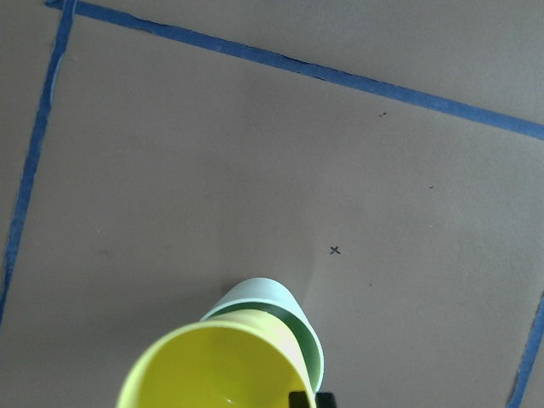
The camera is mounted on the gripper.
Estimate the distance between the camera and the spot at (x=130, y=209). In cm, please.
29.5 centimetres

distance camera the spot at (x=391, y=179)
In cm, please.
29.1 centimetres

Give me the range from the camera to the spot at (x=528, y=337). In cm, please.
29.8 centimetres

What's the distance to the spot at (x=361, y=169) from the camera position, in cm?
29.1 centimetres

